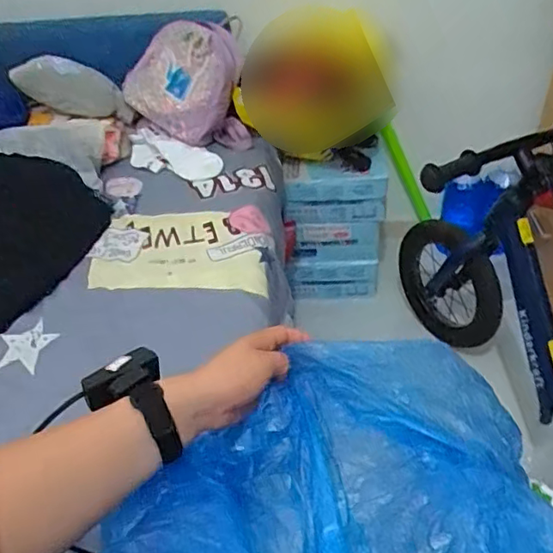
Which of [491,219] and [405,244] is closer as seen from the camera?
[491,219]

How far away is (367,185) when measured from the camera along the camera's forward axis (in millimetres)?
1184

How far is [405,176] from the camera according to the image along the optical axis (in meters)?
1.431

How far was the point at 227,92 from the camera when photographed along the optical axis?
43.00 inches

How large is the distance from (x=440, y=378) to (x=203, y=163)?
64.9 centimetres

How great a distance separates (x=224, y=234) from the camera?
91.6 centimetres

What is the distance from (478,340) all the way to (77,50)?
98.9 centimetres

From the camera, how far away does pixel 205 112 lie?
3.509 ft

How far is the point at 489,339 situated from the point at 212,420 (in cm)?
85.1

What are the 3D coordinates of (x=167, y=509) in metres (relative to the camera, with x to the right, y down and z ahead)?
(-0.089, 0.191, 0.462)

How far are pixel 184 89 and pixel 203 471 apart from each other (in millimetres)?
760

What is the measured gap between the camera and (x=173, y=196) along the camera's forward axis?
1.023m

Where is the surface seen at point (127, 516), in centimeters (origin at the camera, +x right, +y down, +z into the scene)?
(-12.4, 19.9, 47.0)

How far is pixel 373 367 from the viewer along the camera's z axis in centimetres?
55.4

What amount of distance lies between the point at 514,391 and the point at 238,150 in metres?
0.772

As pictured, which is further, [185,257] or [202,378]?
[185,257]

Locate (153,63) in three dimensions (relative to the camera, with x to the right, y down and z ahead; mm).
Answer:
(-228, -393, 1044)

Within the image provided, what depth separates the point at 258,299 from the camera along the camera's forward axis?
83.9 cm

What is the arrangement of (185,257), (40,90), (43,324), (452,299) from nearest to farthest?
1. (43,324)
2. (185,257)
3. (40,90)
4. (452,299)

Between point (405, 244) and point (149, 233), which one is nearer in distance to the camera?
point (149, 233)

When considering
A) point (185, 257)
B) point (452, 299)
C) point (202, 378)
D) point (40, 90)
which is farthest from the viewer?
point (452, 299)

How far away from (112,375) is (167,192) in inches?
23.06

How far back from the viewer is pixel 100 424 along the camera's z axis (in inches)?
17.72
